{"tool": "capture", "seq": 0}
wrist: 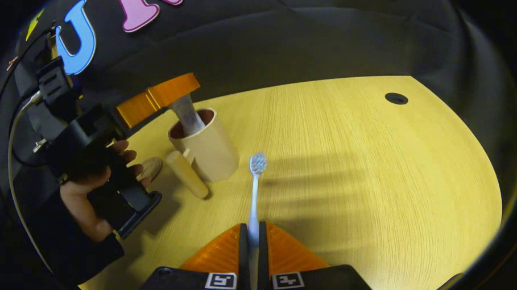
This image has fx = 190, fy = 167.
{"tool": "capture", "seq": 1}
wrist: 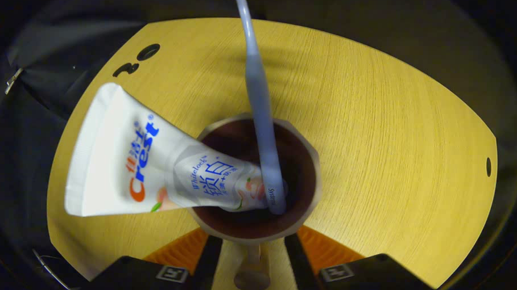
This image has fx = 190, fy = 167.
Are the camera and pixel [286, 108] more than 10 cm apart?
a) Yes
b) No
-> a) Yes
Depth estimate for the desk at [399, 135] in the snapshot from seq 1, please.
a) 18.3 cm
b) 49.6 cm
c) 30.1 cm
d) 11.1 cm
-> a) 18.3 cm
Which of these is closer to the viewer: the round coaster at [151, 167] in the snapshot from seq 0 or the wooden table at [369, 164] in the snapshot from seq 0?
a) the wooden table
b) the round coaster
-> a) the wooden table
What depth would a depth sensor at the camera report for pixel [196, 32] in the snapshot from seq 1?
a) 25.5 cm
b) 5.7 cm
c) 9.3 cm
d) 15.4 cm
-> a) 25.5 cm
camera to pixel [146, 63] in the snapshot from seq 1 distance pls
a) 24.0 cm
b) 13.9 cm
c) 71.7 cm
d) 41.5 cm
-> a) 24.0 cm
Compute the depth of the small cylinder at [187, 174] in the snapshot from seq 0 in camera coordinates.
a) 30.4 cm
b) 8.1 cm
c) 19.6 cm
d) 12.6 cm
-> c) 19.6 cm
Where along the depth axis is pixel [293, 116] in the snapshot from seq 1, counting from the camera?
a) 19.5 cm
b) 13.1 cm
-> a) 19.5 cm
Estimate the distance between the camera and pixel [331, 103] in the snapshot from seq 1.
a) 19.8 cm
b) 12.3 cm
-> a) 19.8 cm
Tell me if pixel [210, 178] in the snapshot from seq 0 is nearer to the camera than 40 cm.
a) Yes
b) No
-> a) Yes
